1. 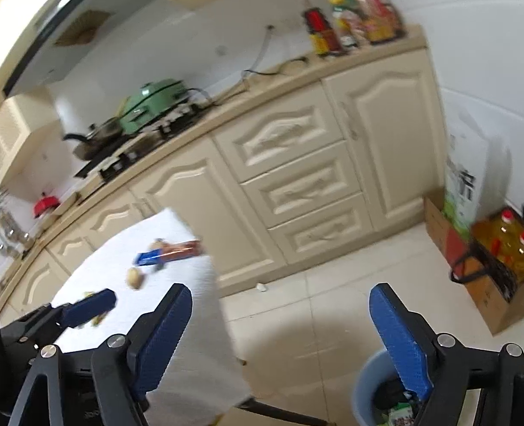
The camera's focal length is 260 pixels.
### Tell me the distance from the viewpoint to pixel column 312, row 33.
0.922 m.

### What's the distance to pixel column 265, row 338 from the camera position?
It's 0.969 m away.

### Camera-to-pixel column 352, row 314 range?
Around 0.880 m.

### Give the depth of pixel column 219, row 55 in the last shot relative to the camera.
1.142 m or so.

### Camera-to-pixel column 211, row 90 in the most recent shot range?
I'd estimate 1.235 m.

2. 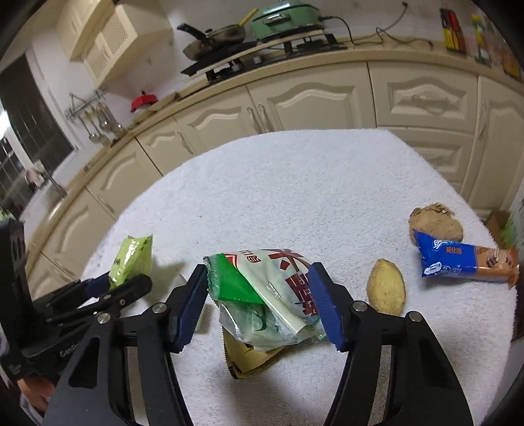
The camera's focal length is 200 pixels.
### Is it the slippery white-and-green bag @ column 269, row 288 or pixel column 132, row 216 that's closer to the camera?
The slippery white-and-green bag @ column 269, row 288, I think.

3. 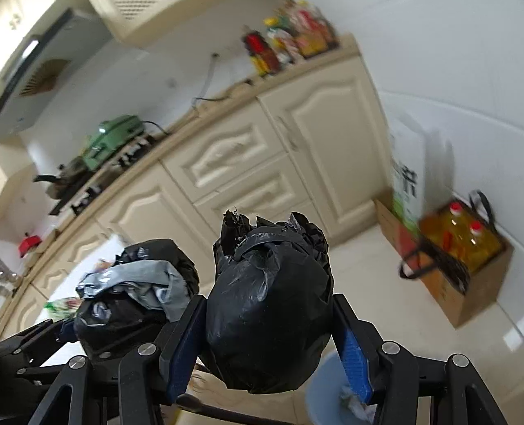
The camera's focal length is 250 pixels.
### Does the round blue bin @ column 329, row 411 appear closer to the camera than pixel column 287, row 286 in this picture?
no

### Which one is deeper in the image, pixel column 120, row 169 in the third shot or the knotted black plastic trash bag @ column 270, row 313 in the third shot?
Pixel column 120, row 169 in the third shot sits farther back.

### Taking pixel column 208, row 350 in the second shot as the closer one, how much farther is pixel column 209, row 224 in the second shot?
Close to 0.094 m.

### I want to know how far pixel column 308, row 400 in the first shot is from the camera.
0.688 m.

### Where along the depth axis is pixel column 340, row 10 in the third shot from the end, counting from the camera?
Estimated at 0.717 m.

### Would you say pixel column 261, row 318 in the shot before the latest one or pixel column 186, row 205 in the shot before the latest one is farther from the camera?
That's pixel column 186, row 205 in the shot before the latest one.

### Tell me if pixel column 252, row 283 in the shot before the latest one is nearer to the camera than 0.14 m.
yes

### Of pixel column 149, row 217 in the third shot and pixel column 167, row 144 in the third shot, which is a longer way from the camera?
The farther one is pixel column 149, row 217 in the third shot.

